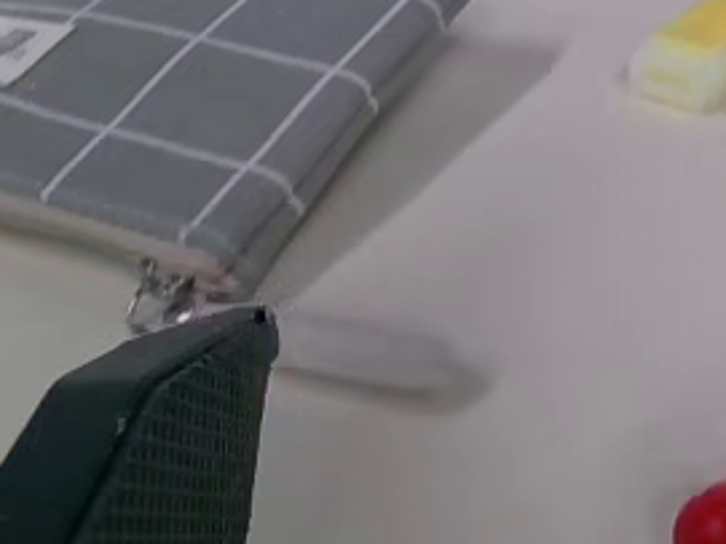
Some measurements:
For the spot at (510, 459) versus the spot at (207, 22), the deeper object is the spot at (207, 22).
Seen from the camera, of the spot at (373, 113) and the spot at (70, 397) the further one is the spot at (373, 113).
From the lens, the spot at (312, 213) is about 9.5 in away.
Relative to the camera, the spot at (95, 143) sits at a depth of 9.5 in.
